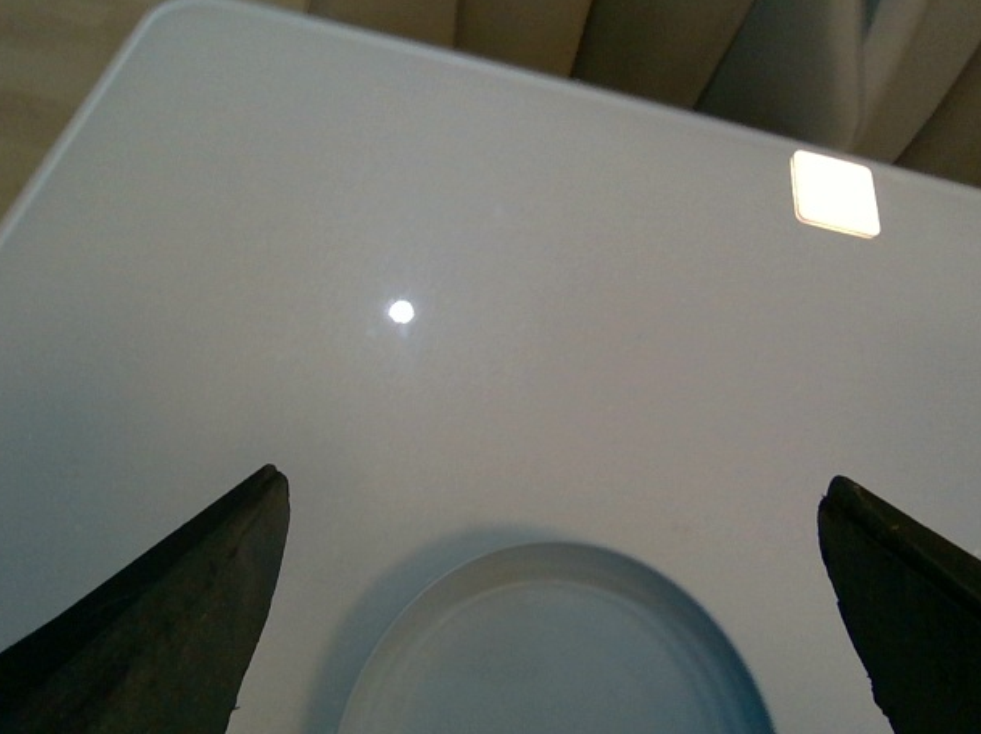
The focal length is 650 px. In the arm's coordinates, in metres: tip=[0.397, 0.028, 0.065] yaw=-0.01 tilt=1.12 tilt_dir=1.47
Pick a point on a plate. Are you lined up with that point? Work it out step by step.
Plate: pixel (569, 638)
Spot straight below the gripper: (408, 681)
Offset right in the picture ≈ 0.078 m
Offset up in the picture ≈ 0.022 m
Picture right, in the arm's axes = (cos(yaw), sin(yaw)) = (cos(-0.01), sin(-0.01)) = (1.000, -0.010)
Picture up, in the arm's axes = (-sin(yaw), cos(yaw)) = (0.010, 1.000)
Move = offset right · picture right + offset up · picture up = 0.078 · (1.000, -0.010) + 0.022 · (0.010, 1.000) = (0.078, 0.021) m
Target = tip + move = (0.397, 0.028) + (0.078, 0.021) = (0.475, 0.049) m
Distance to move = √(0.078² + 0.021²) = 0.081 m
Lined up (within 0.02 m)? 0.081 ≥ 0.02, so no
